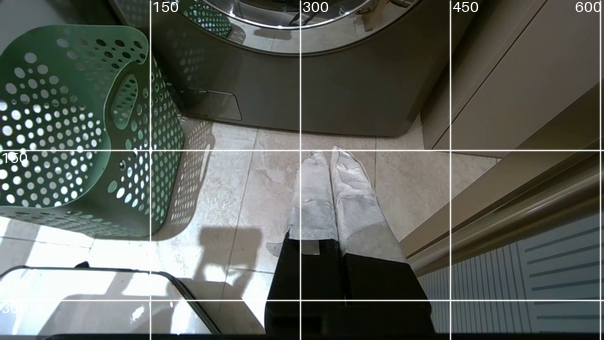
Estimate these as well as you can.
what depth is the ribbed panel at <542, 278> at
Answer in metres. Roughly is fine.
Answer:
Somewhere near 0.23 meters.
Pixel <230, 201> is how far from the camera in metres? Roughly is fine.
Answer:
Its depth is about 0.77 meters.
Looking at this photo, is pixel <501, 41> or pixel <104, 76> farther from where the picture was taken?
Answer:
Pixel <104, 76>, by depth.
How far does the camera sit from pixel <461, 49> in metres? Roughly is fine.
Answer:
That's 0.62 meters.
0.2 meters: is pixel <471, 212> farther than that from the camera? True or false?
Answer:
True.
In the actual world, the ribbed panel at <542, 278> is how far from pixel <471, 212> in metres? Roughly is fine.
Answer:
That's roughly 0.13 meters.
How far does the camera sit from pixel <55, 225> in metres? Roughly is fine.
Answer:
0.57 meters or so.
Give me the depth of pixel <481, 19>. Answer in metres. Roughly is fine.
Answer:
0.54 meters, roughly.
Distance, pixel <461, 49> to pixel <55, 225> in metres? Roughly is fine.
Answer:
It's about 0.87 meters.
